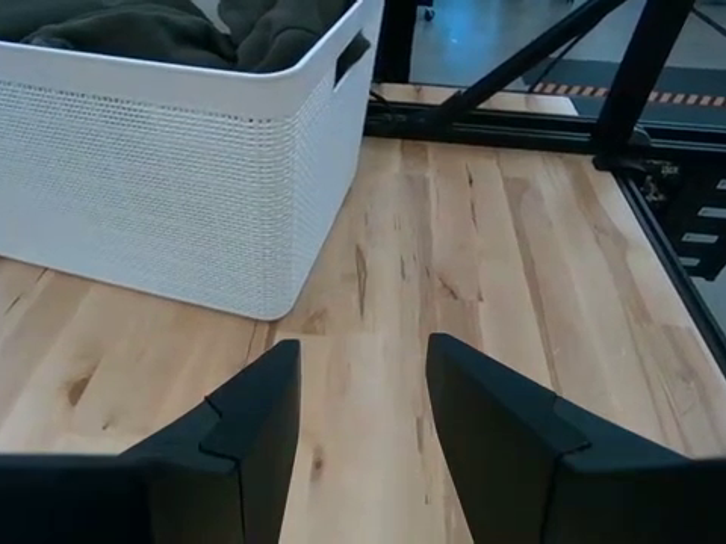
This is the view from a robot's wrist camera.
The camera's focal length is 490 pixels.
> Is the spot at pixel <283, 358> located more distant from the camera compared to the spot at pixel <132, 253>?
no
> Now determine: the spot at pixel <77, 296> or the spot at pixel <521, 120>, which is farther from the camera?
the spot at pixel <521, 120>
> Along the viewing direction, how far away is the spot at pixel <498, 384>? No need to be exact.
82 mm
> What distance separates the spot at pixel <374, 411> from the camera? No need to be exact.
364 mm
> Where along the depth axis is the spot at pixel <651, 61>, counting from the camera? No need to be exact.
561 mm
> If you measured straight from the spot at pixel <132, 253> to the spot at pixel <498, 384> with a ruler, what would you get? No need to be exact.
353 mm
